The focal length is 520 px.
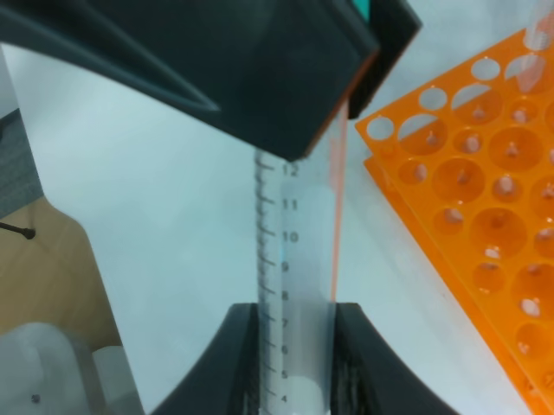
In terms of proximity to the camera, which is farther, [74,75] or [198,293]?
[74,75]

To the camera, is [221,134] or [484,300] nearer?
[484,300]

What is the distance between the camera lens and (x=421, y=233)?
0.338 m

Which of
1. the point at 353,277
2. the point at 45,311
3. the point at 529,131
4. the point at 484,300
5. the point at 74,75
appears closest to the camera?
the point at 484,300

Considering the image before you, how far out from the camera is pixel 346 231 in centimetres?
36.2

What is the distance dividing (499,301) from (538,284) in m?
0.023

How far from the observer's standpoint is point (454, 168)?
0.320 m

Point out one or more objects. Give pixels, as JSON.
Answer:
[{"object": "graduated tube", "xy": [294, 259]}]

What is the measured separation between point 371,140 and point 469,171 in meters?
0.063

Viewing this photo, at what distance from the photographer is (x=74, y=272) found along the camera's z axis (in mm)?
1329

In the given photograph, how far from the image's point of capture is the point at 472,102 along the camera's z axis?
0.352 m

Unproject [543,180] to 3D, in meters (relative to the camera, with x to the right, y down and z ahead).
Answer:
(0.152, -0.017, 0.299)

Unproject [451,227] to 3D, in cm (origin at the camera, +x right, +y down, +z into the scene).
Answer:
(10.0, 1.0, 29.8)

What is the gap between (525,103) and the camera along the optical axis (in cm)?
32.3

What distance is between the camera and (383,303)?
1.107 feet

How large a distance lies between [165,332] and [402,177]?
0.637 feet

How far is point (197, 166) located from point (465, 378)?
0.795 feet

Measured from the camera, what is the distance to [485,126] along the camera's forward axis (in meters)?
0.322
